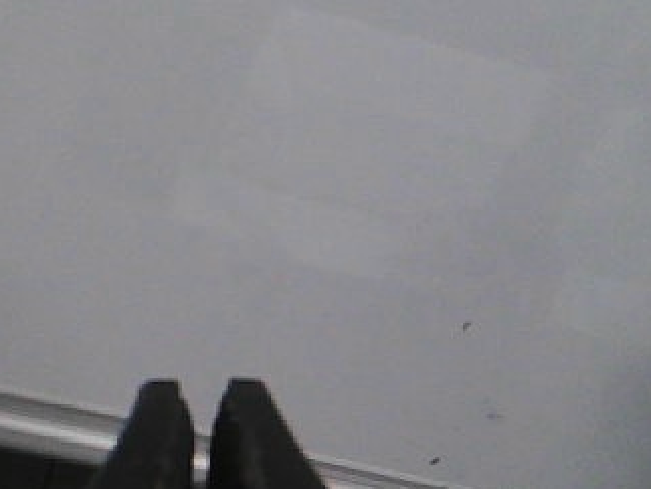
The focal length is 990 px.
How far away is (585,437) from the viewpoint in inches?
13.00

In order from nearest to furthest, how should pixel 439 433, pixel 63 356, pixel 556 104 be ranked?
1. pixel 556 104
2. pixel 63 356
3. pixel 439 433

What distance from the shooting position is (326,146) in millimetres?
273

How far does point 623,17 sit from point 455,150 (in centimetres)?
5.4

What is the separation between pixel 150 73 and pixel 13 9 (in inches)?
1.54

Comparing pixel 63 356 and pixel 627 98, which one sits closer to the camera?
pixel 627 98

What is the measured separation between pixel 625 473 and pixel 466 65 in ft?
0.495

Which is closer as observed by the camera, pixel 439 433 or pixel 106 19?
pixel 106 19

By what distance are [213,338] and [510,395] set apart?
0.093 metres

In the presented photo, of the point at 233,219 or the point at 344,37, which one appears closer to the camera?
the point at 344,37

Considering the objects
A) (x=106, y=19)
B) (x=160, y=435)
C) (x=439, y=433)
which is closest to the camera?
(x=160, y=435)

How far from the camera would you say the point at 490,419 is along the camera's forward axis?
1.061 ft

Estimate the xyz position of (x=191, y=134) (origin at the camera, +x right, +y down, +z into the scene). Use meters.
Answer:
(-0.036, -0.030, 0.267)

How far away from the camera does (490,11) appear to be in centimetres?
25.9

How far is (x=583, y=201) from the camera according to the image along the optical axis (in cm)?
28.8

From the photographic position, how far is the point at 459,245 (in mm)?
292

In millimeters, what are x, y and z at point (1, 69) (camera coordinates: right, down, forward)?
(-85, -46, 253)

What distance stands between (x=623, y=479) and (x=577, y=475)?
1.5 cm

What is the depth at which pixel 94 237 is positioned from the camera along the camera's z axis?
10.99 inches

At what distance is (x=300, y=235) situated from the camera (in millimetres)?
285

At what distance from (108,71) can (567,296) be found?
0.148 meters

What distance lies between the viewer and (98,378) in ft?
0.994

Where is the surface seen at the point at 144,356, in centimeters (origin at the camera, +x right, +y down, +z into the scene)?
(-5.5, 3.4, 30.0)
